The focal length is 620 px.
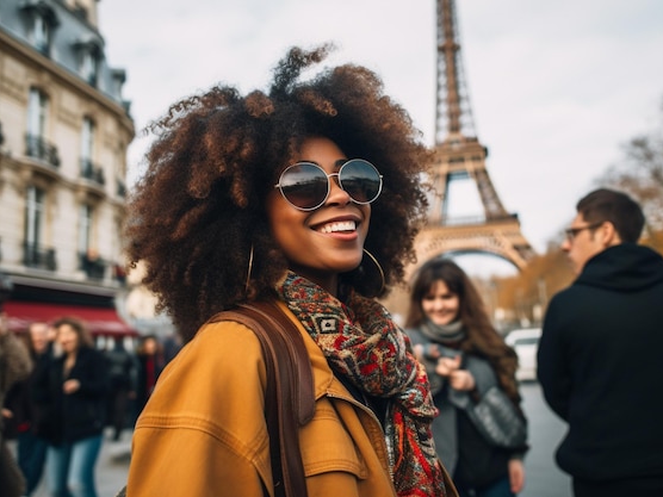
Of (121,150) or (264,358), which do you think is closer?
(264,358)

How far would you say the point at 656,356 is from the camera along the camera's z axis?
7.90ft

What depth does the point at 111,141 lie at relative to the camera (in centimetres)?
2428

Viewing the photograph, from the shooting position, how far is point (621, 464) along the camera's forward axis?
2.33m

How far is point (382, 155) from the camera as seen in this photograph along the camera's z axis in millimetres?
2152

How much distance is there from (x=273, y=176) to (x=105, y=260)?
2311 centimetres

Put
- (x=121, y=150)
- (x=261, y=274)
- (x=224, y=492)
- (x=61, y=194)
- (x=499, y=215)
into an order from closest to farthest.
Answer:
(x=224, y=492)
(x=261, y=274)
(x=61, y=194)
(x=121, y=150)
(x=499, y=215)

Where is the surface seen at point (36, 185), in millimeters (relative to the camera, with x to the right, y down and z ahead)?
(-9402, -2015, 19724)

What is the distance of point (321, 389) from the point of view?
4.56 feet

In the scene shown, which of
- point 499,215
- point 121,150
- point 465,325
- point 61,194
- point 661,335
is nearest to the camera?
point 661,335

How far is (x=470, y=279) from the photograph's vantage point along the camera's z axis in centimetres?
385

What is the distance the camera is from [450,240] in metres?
44.2

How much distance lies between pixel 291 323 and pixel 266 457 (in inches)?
14.2

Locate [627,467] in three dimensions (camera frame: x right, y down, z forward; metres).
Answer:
(1.11, 0.82, 2.31)

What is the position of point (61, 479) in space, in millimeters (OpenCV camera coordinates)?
(-2166, 1855, 4966)

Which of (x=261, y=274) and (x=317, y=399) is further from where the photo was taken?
(x=261, y=274)

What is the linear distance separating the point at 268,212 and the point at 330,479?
2.66 feet

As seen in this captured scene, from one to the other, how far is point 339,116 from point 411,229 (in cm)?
57

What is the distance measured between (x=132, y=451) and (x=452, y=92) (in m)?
56.2

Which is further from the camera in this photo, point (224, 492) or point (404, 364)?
point (404, 364)

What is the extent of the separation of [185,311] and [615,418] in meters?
1.70

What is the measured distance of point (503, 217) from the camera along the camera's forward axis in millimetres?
44577

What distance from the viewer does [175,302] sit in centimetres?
181
